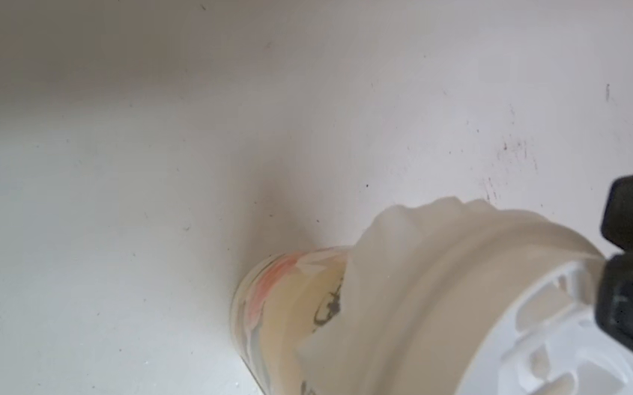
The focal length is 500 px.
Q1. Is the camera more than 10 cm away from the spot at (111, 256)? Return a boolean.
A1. True

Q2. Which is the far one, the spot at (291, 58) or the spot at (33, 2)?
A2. spot at (291, 58)

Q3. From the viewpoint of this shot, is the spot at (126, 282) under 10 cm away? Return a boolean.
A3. False

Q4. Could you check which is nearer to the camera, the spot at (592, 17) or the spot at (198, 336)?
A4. spot at (198, 336)

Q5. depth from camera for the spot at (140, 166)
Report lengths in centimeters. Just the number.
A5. 24.0

